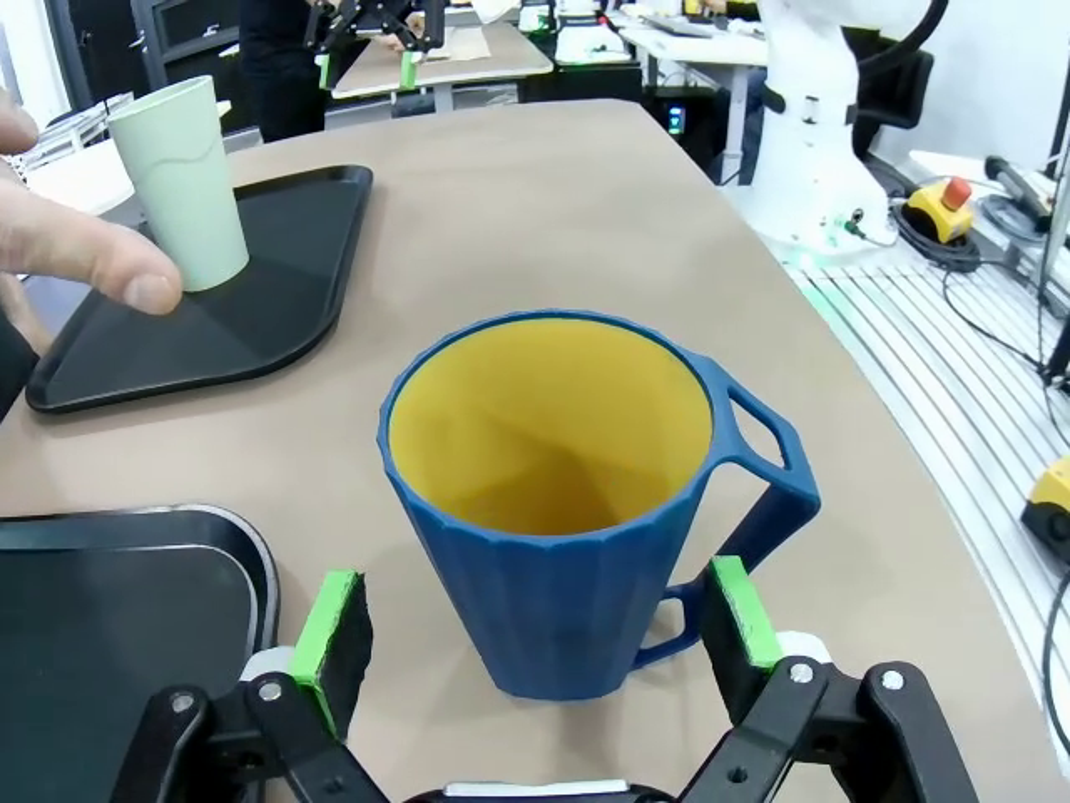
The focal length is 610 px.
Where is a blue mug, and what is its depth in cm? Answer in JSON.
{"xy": [555, 442], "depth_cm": 18.6}
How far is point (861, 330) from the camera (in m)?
0.58
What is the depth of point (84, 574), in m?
0.23
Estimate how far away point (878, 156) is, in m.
2.96
